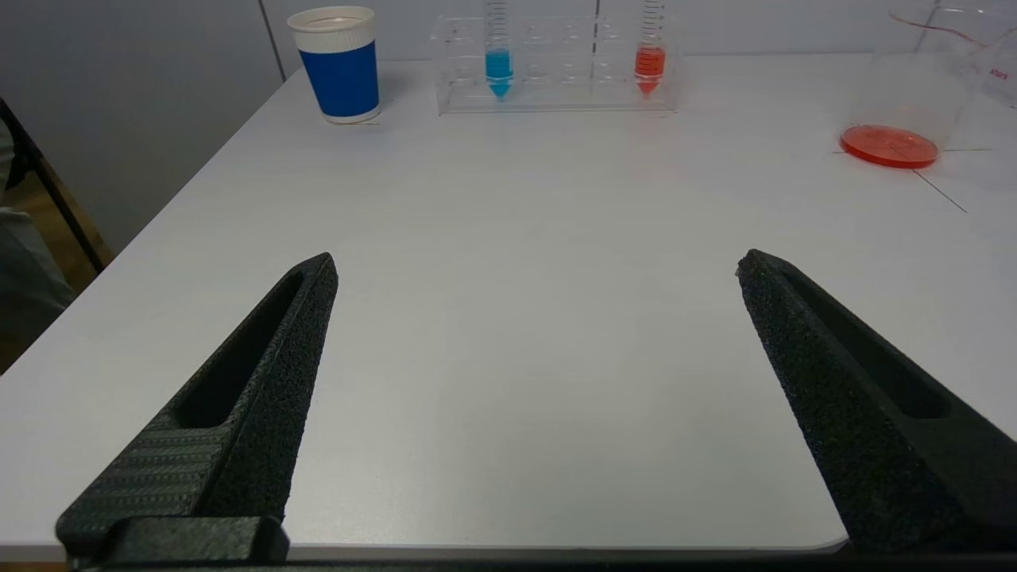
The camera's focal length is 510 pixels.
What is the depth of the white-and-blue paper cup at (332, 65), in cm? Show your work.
Physical size: about 6.4 cm
Edge pixels: (305, 67), (376, 63)
Size in the image = sqrt((376 - 305)^2 + (67 - 63)^2) = 71 px
Depth = focal length * physical size / size in the image = 510 * 6.4 / 71 = 46.0 cm
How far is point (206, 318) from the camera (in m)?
0.30
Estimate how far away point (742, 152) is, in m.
0.44
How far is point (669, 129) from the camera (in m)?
0.48
